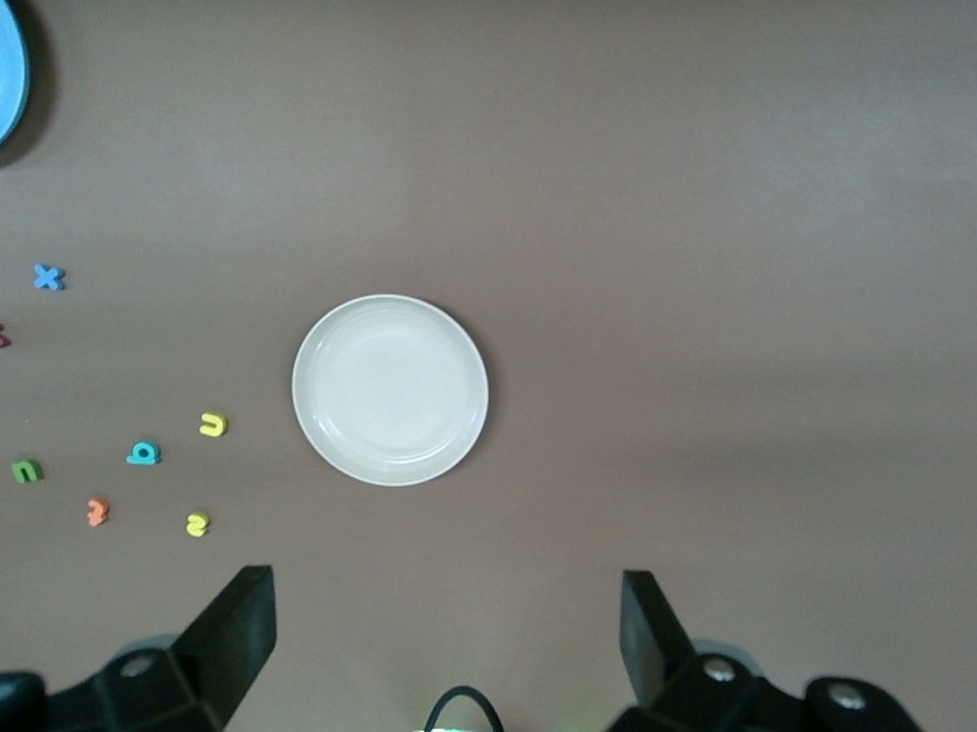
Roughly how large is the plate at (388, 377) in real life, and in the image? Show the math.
True size ≈ 19.8 cm
Edge pixels: (293, 390), (487, 390)
Size in the image = 487 - 293 = 194 px
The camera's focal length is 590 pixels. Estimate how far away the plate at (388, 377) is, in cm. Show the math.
Depth = focal length × true size / size in the image = 590 × 19.8 / 194 = 60.2 cm
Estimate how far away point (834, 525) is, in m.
0.63
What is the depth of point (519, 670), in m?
0.68
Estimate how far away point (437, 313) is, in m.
0.57
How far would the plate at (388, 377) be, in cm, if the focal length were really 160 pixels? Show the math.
Depth = focal length × true size / size in the image = 160 × 19.8 / 194 = 16.3 cm
